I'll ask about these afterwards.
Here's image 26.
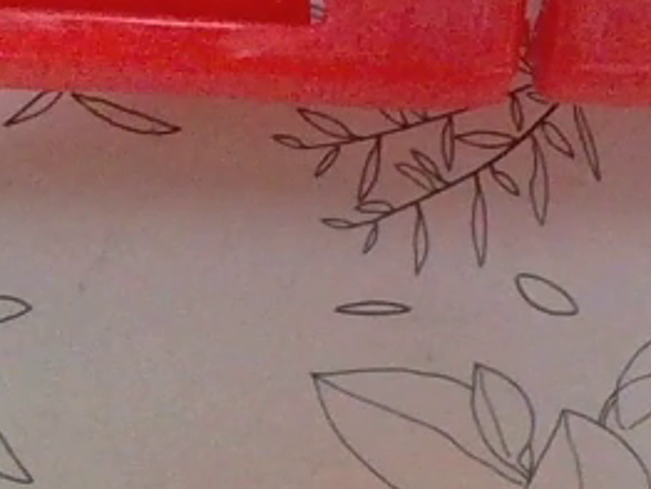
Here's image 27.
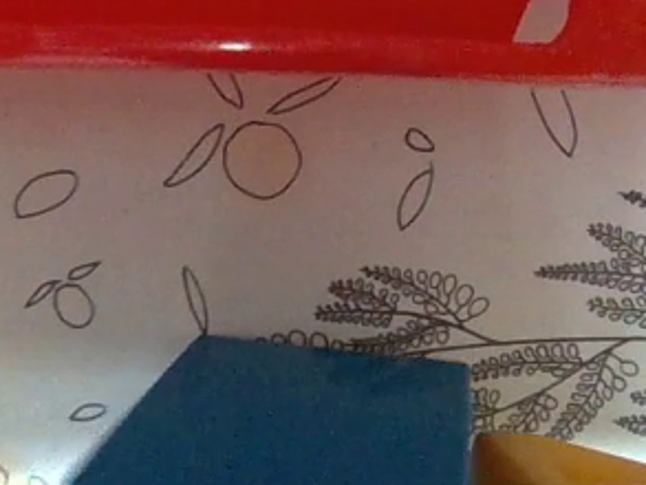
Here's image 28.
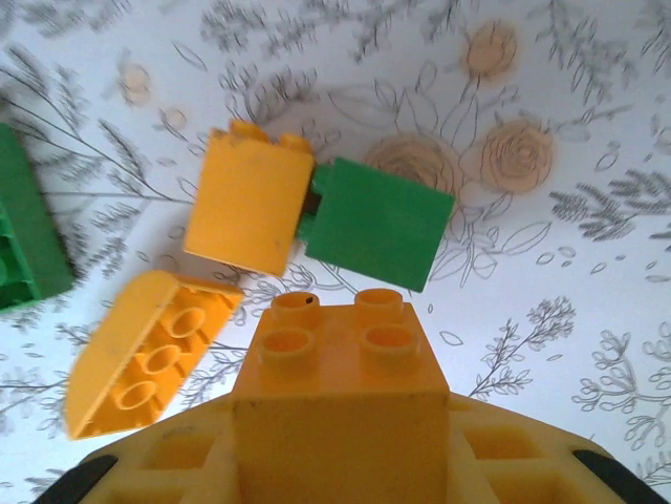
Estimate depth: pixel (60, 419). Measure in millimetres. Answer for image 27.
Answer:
Maybe 104 millimeters.
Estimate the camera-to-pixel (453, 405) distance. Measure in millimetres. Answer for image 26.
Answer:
Depth: 104 millimeters.
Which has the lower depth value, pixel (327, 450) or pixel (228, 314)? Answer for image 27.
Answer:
That's pixel (327, 450).
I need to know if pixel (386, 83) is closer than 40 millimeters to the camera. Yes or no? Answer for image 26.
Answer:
no
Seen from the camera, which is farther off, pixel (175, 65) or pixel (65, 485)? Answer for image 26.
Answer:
pixel (65, 485)
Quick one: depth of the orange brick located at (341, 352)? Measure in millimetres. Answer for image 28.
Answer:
71 millimeters.
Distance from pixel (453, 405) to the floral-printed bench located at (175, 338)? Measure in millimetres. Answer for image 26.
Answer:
About 31 millimeters apart.
